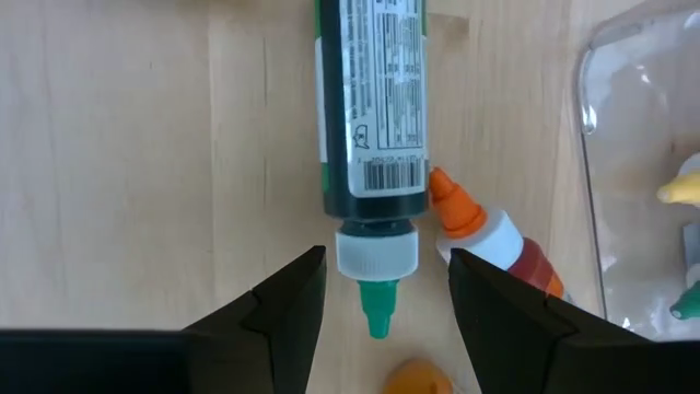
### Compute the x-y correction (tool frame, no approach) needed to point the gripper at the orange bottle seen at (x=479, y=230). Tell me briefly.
I'd say 33 millimetres right and 4 millimetres up.

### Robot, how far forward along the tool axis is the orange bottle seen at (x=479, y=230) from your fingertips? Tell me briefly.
The orange bottle seen at (x=479, y=230): 14 millimetres.

